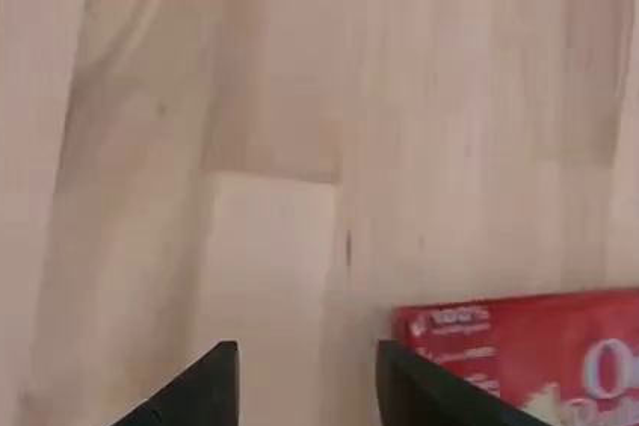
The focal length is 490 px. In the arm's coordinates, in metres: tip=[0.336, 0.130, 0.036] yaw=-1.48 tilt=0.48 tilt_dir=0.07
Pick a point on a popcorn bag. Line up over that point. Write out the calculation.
Popcorn bag: pixel (624, 363)
Where the gripper would land: (298, 350)
Offset right in the image ≈ 0.099 m
Offset up in the image ≈ -0.003 m
Image right, in the arm's axes = (cos(yaw), sin(yaw)) = (cos(-1.48), sin(-1.48)) = (0.091, -0.996)
Image up, in the arm's axes = (-sin(yaw), cos(yaw)) = (0.996, 0.091)
Move = offset right · image right + offset up · image up = 0.099 · (0.091, -0.996) + (-0.003) · (0.996, 0.091) = (0.006, -0.099) m
Goal = tip + move = (0.336, 0.130) + (0.006, -0.099) = (0.342, 0.031) m
Distance to move = √(0.006² + (-0.099)²) = 0.099 m
Lined up already (within 0.02 m)? 0.099 ≥ 0.02, so no
